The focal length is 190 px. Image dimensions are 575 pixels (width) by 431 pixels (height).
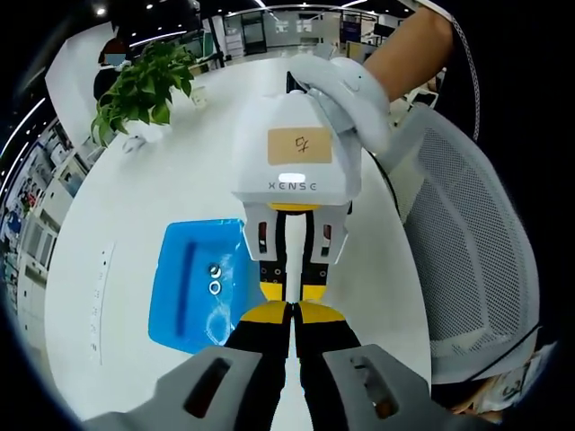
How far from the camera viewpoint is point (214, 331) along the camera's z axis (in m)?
0.197

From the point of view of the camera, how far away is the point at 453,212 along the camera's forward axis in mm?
218

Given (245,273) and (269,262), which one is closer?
(269,262)

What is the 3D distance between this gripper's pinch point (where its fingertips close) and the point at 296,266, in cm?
13.1

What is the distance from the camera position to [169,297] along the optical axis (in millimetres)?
202

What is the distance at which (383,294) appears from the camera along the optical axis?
0.700ft

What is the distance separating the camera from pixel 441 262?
226 millimetres

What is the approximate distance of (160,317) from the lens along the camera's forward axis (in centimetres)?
17.4

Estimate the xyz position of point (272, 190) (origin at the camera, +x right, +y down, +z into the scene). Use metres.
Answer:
(-0.008, -0.010, 0.077)

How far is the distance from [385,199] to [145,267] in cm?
43.5

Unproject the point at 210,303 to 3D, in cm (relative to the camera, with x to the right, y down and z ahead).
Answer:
(-10.8, 11.7, 21.8)

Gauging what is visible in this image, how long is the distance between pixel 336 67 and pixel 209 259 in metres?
0.269

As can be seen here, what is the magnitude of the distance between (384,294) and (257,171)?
22.9 cm

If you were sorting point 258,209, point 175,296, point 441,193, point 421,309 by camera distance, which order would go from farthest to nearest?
1. point 441,193
2. point 175,296
3. point 421,309
4. point 258,209

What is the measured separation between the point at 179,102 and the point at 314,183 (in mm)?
1034

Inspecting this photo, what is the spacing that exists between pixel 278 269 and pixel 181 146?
18.73 inches

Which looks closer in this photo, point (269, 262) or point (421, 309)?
point (269, 262)

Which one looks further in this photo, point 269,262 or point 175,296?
point 175,296

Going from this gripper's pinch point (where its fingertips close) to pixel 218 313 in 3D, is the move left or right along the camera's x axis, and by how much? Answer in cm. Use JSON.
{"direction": "left", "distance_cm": 9.8}

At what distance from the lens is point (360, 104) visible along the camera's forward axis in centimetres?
6.7

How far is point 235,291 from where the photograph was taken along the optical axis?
193 millimetres

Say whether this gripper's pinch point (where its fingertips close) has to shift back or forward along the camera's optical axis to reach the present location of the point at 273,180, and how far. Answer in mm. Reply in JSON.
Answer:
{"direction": "back", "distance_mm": 40}

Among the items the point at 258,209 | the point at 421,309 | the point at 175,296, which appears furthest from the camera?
the point at 175,296

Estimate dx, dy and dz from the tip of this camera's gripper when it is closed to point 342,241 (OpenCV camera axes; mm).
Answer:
(38, -39, 33)

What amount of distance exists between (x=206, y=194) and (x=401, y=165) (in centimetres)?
38.1

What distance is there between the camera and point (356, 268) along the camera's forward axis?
23.8 cm

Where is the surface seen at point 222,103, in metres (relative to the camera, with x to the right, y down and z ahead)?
(-0.259, -0.423, 0.589)
